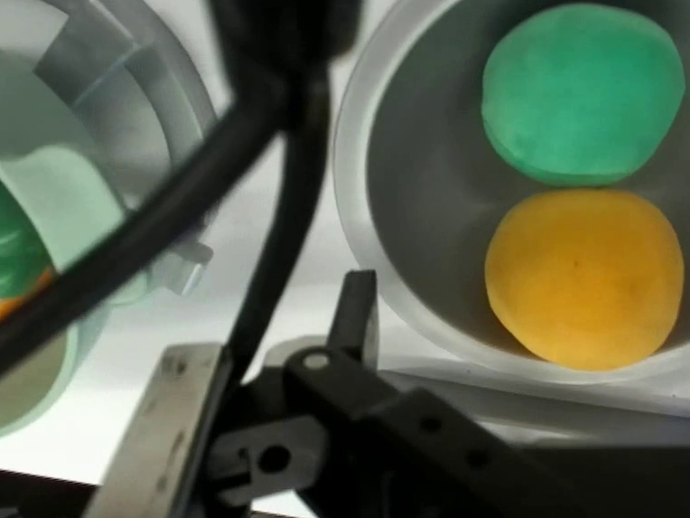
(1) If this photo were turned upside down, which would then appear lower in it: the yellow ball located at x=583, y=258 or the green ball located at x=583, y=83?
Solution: the green ball
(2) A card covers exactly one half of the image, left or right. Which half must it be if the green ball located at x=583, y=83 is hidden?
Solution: right
